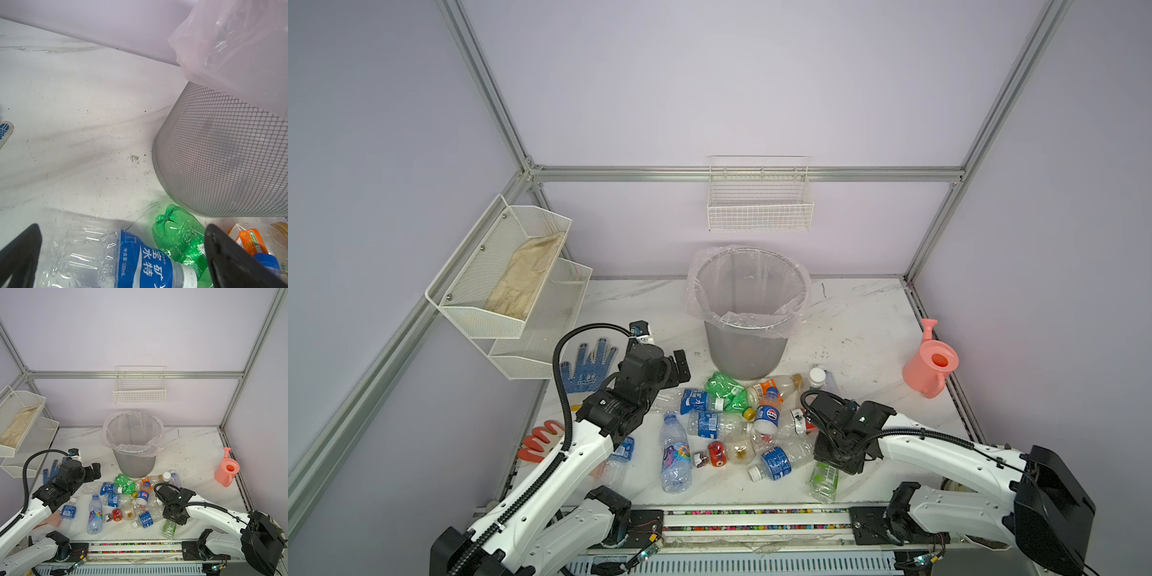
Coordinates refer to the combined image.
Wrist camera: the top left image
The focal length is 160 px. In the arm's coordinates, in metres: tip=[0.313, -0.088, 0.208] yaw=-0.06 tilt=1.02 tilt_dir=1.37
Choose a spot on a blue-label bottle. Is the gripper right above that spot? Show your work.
Blue-label bottle: pixel (135, 254)
Spot straight below the gripper: (95, 242)
Offset right in the image ≈ 0.050 m
Offset up in the image ≈ -0.015 m
Image right, in the arm's axes = (cos(yaw), sin(yaw)) = (cos(-0.06), sin(-0.06)) = (0.998, -0.060)
Image up, in the arm's axes = (-sin(yaw), cos(yaw)) = (0.060, 0.998)
Move = offset right × image right + offset up × image up = 0.050 × (0.998, -0.060) + (-0.015) × (0.060, 0.998) = (0.049, -0.018) m
Goal = tip + move = (0.313, -0.088) + (0.049, -0.018) = (0.362, -0.106) m
Distance to move = √(0.049² + (-0.018)²) = 0.052 m
Lined up (within 0.02 m)? 0.052 ≥ 0.02, so no
